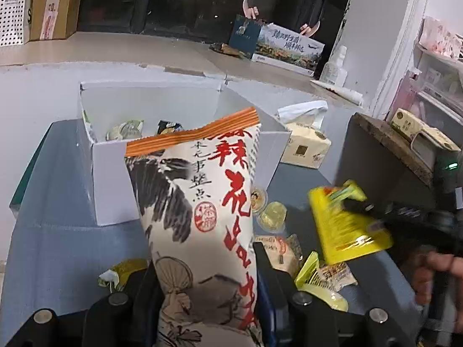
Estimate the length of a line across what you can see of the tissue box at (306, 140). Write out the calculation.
Real span ≈ 8.8 cm
Edge pixels: (302, 166), (309, 126)
Span in pixels = √((309 − 302)² + (166 − 126)²) = 41 px
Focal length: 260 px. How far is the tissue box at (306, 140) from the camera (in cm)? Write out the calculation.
Distance from the camera = focal length × real span ÷ span in pixels = 260 × 8.8 ÷ 41 = 55.8 cm
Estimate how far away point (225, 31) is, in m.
0.983
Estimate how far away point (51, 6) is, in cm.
52.9
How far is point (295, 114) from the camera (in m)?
0.494
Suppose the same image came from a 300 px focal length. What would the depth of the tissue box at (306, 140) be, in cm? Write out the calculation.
Distance from the camera = focal length × real span ÷ span in pixels = 300 × 8.8 ÷ 41 = 64.4 cm
